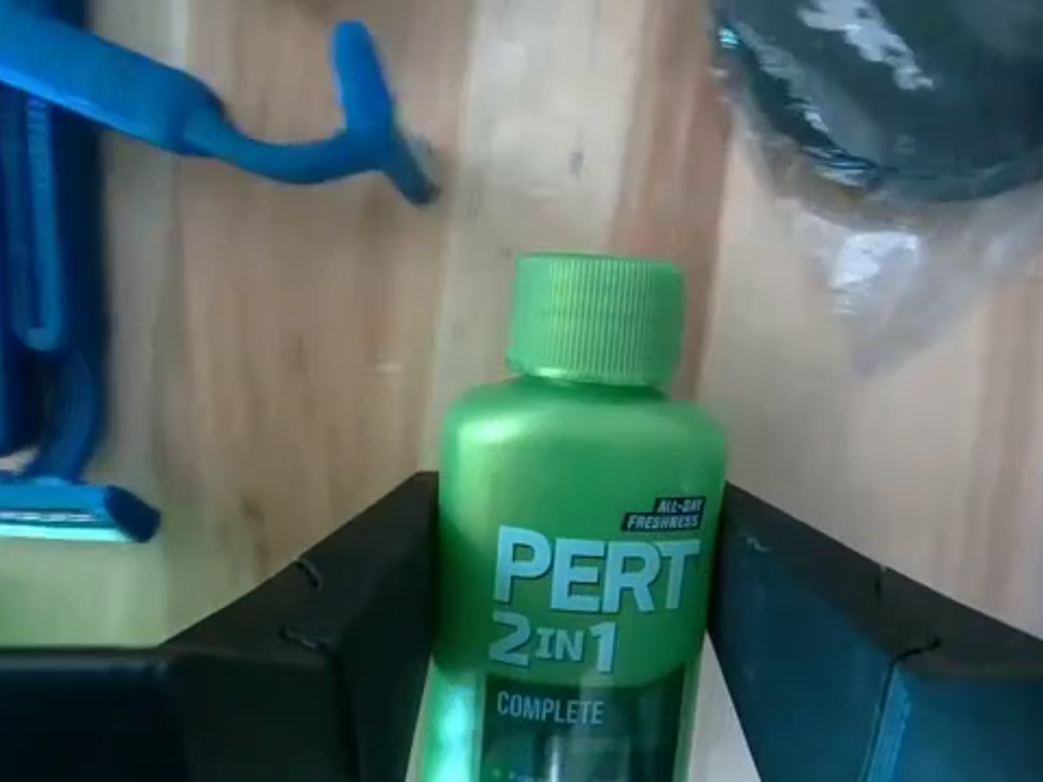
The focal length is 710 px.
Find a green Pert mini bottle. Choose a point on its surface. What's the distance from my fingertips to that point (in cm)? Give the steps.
Where the fingertips would meet: at (568, 520), depth ≈ 11.0 cm
Green Pert mini bottle: at (581, 459), depth ≈ 8.3 cm
Ahead = object depth − fingertip depth = 8.3 − 11.0 = -2.7 cm
Right of the fingertips ≈ -0.1 cm
Down from the fingertips ≈ -1.2 cm
Total distance = √(ahead² + right² + down²) = √((-2.7)² + (-0.1)² + (-1.2)²) = 3.0 cm
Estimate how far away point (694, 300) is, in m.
0.116
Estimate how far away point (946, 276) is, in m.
0.117
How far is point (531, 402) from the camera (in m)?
0.086
